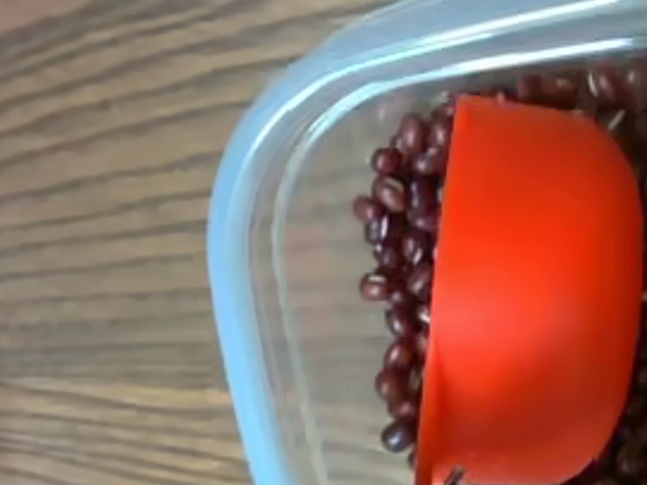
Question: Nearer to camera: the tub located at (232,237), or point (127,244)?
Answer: It's the tub located at (232,237).

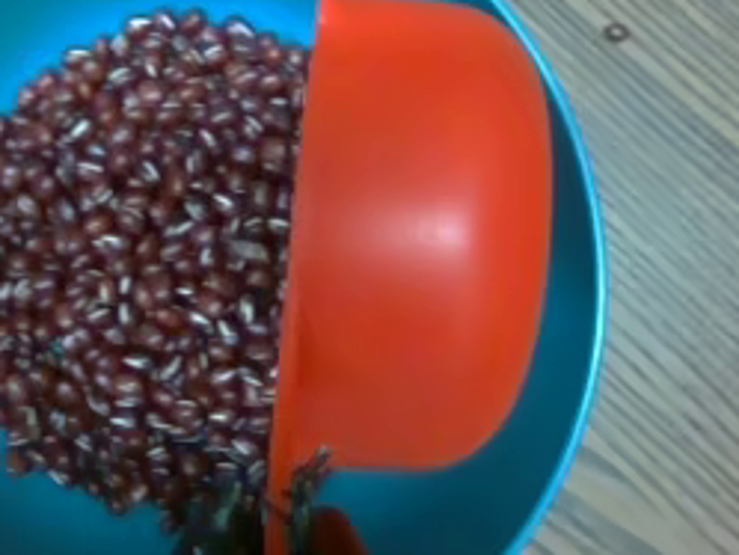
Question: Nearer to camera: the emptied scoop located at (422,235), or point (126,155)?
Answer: It's the emptied scoop located at (422,235).

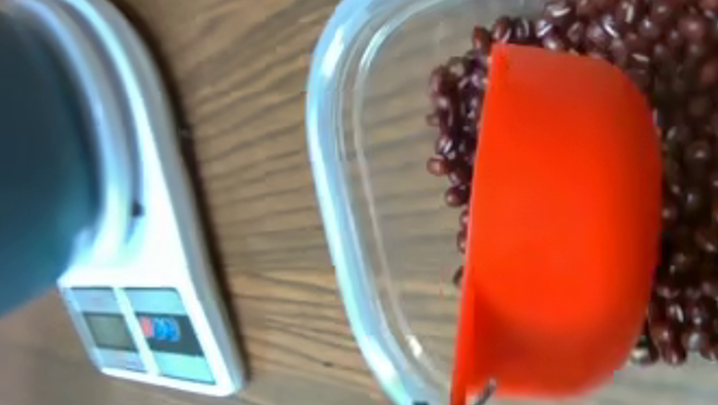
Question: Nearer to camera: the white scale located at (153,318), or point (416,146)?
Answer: It's point (416,146).

